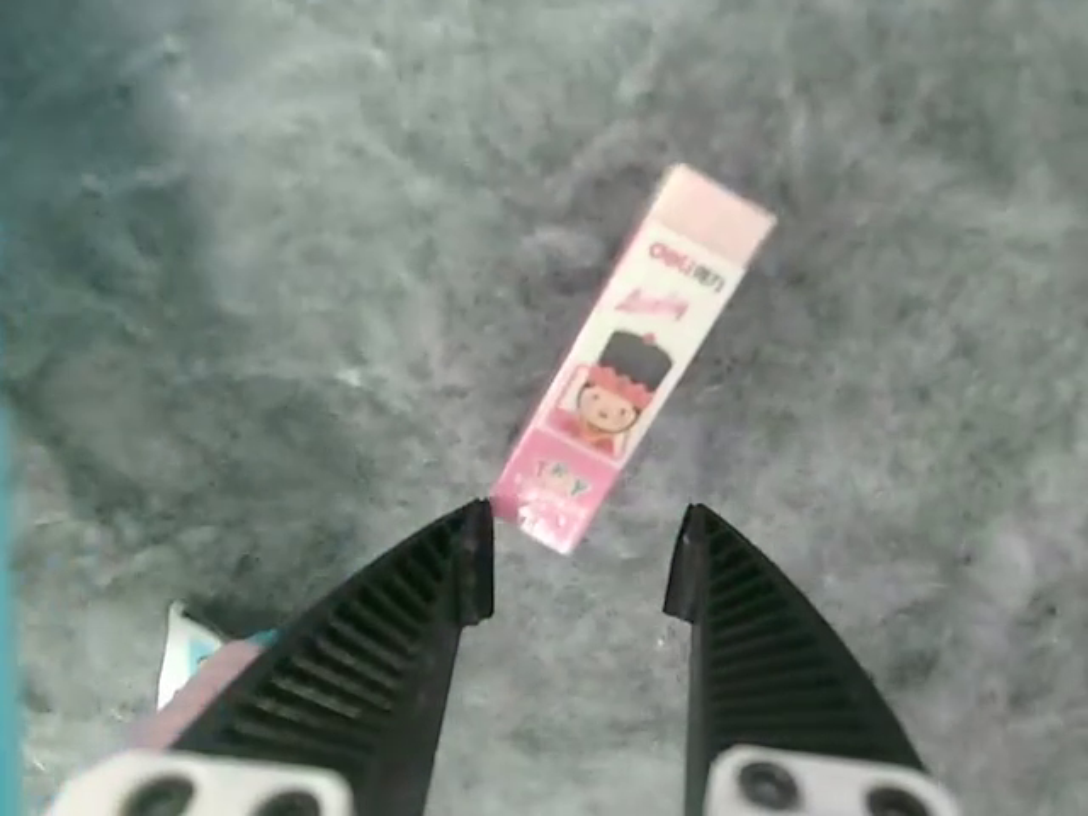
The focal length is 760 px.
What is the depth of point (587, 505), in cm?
11.7
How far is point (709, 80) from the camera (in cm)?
11.2
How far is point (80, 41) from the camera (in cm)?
11.7
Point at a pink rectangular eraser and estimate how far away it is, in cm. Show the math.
Pixel: (682, 264)
Edge pixels: (525, 531), (725, 189)
Size in pixels = √((725 - 525)² + (531 - 189)²) = 396 px
True size ≈ 5.8 cm
Depth = focal length × true size / size in pixels = 760 × 5.8 / 396 = 11.1 cm
